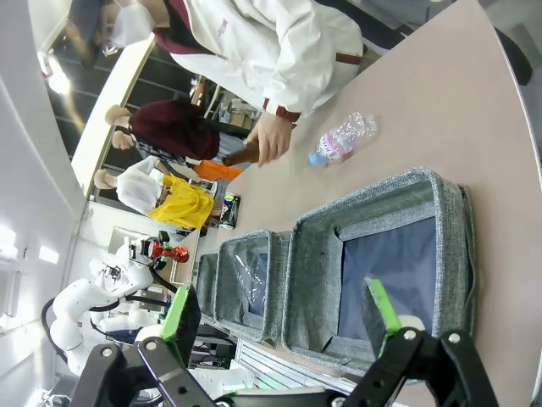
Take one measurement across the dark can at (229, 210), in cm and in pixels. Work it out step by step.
Physical span ~ 12.9 cm
Endpoints: (226, 228), (233, 194)
Span in the image = sqrt((233 - 226)**2 + (228 - 194)**2) = 35 px
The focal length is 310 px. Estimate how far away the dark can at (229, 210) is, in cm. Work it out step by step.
Distance = focal length * physical span / span in the image = 310 * 12.9 / 35 = 114.3 cm
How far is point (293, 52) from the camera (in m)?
0.579
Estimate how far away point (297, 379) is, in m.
0.744
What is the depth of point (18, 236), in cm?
246.2
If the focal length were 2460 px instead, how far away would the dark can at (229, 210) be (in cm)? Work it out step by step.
Distance = focal length * physical span / span in the image = 2460 * 12.9 / 35 = 906.7 cm
